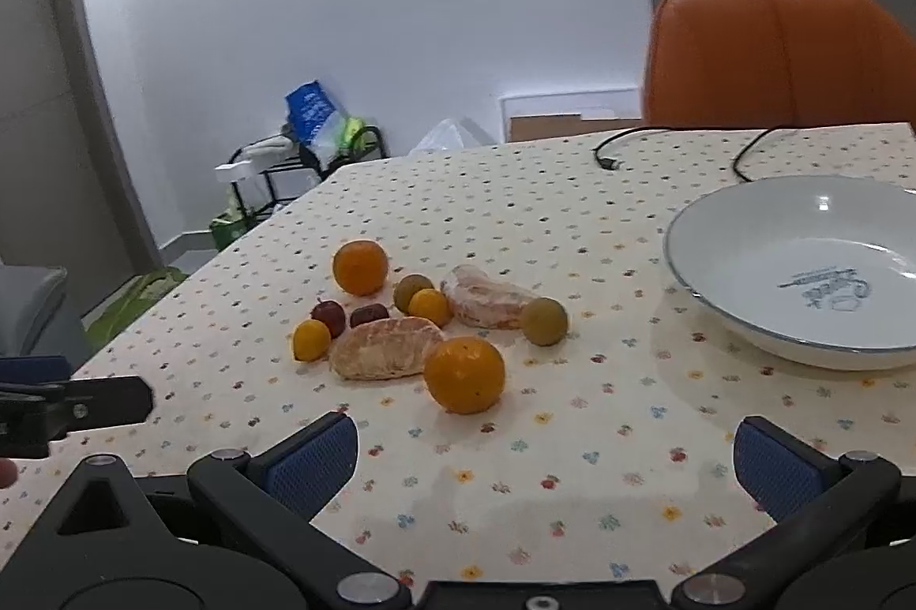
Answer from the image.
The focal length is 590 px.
If the image were flipped top to bottom before planning, on which side, left or right, would the white bowl near (831, 271) appear? -> Right.
Drag the white bowl near (831, 271) horizontally toward the nearest side edge of the frame. Which of its sides is at the front, right or left? -> Right.
